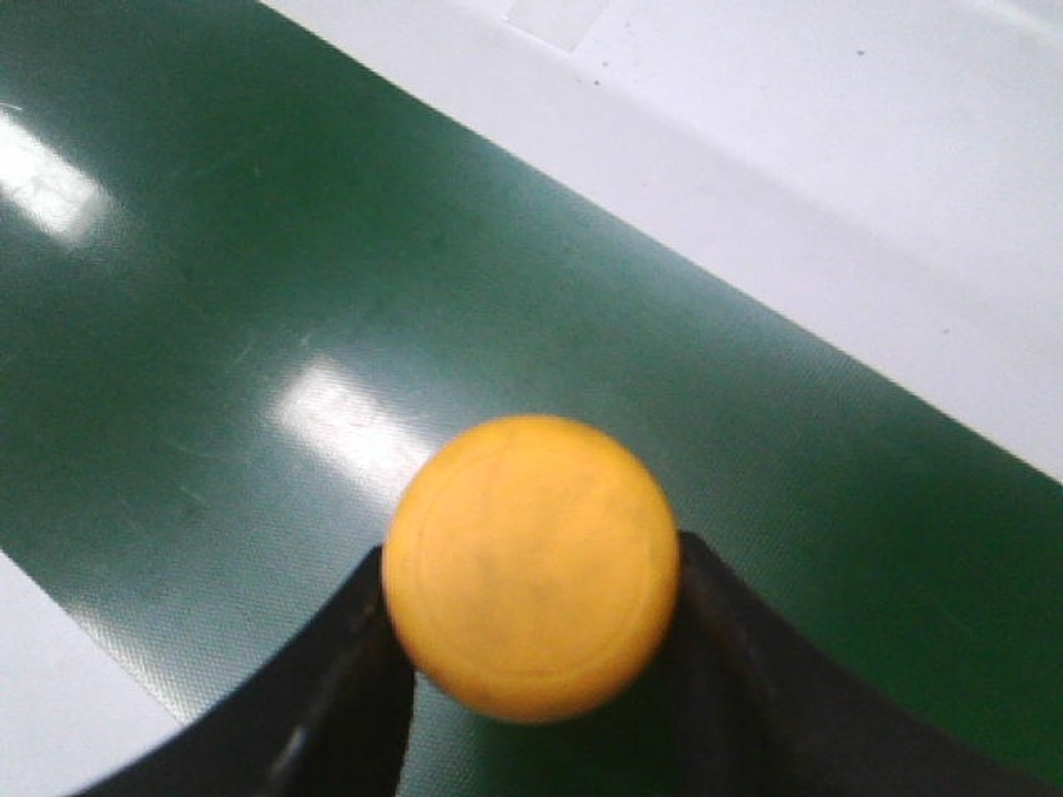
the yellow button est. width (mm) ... 37
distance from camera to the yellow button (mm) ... 99
